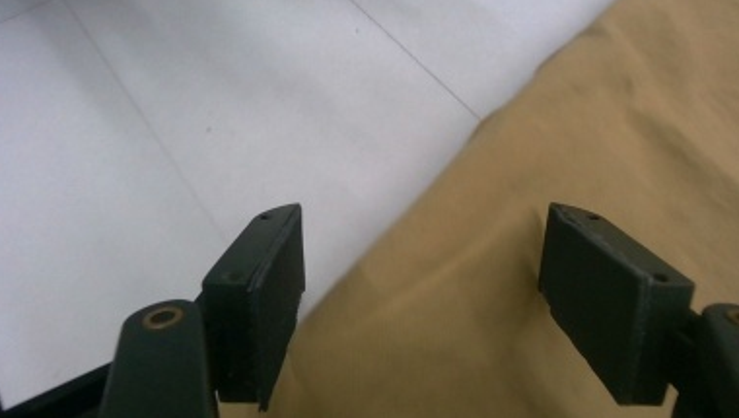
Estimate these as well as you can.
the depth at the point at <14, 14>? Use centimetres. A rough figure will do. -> approx. 18 cm
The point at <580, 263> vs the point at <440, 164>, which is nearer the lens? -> the point at <580, 263>
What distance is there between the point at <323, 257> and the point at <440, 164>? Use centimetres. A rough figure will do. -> approx. 5 cm
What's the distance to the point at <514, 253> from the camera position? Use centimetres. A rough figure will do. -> approx. 10 cm
